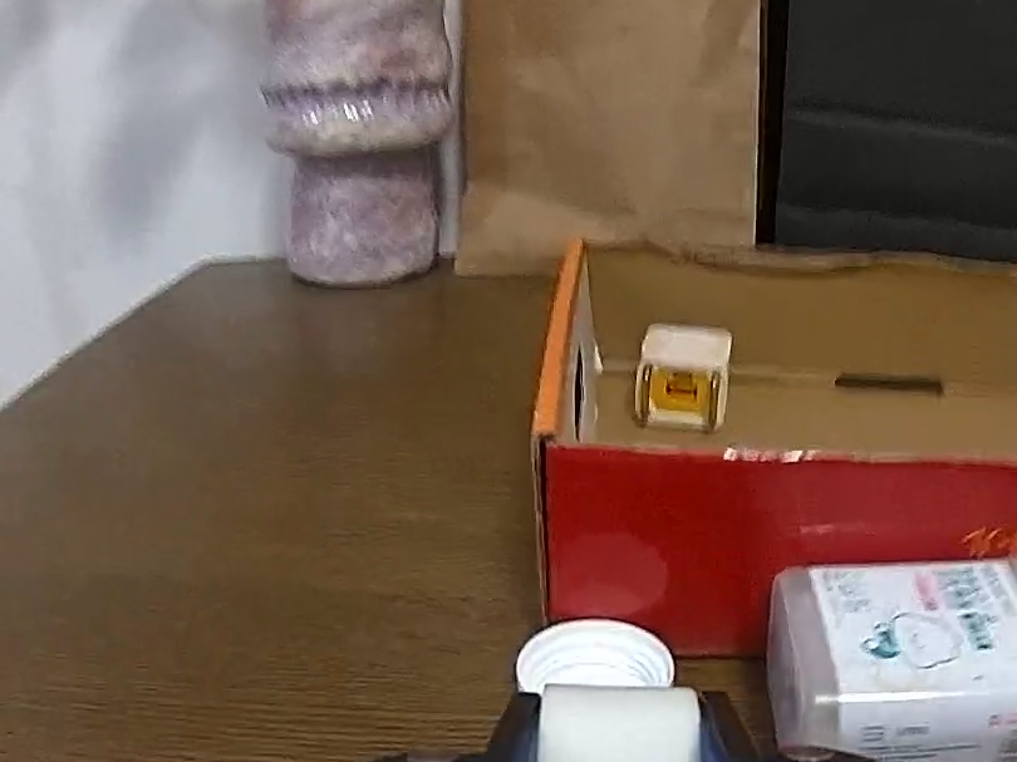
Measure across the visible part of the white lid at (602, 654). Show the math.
Real span ~ 4.1 cm
Edges: (516, 658), (670, 651)
Apparent span = sqrt((670 - 516)**2 + (658 - 651)**2) = 154 px
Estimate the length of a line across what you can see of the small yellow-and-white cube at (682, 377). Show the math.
Real span ~ 4.0 cm
Edges: (636, 373), (728, 382)
Apparent span = sqrt((728 - 636)**2 + (382 - 373)**2) = 92 px
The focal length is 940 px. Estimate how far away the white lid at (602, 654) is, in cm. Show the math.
Depth = focal length * real span / apparent span = 940 * 4.1 / 154 = 25.0 cm
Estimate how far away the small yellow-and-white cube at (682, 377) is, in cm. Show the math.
Depth = focal length * real span / apparent span = 940 * 4.0 / 92 = 40.9 cm
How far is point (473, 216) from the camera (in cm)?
63.4
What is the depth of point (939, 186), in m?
0.567
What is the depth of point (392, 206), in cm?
59.7
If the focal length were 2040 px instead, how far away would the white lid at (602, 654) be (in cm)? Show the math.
Depth = focal length * real span / apparent span = 2040 * 4.1 / 154 = 54.3 cm
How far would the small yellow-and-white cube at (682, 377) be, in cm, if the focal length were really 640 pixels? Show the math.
Depth = focal length * real span / apparent span = 640 * 4.0 / 92 = 27.8 cm
